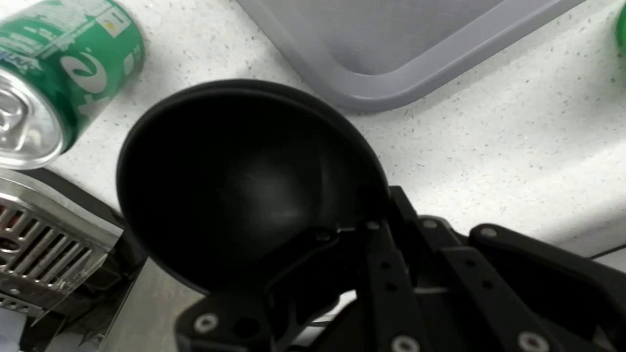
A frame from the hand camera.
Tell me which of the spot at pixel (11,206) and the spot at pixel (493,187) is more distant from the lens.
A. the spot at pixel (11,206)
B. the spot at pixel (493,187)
B

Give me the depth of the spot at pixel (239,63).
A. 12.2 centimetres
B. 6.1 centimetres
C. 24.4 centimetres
C

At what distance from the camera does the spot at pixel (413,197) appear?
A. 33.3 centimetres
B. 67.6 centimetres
A

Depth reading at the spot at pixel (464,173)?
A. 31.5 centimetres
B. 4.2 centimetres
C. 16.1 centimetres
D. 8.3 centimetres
A

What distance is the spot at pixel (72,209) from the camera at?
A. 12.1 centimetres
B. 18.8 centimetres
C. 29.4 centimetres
C

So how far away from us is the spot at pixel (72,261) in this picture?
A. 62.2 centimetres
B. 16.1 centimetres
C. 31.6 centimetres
C

